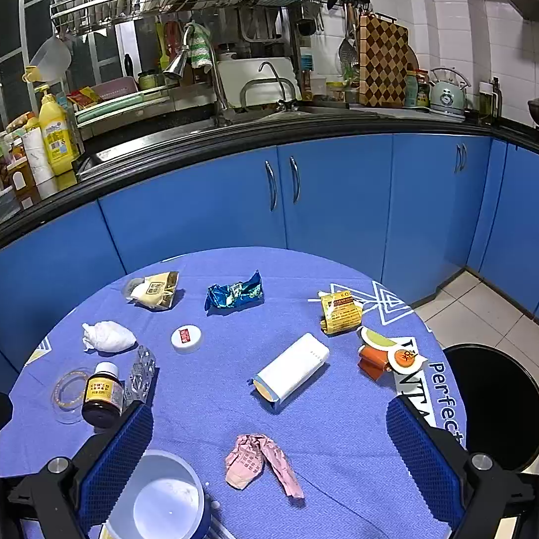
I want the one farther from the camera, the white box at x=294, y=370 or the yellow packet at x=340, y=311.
the yellow packet
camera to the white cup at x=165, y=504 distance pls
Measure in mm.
218 millimeters
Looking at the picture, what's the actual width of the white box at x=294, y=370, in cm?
3.7 centimeters
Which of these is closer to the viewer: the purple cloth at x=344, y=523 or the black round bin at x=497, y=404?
the purple cloth
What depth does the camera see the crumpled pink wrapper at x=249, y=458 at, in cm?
24.0 centimeters
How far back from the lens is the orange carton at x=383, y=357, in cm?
28.1 centimeters
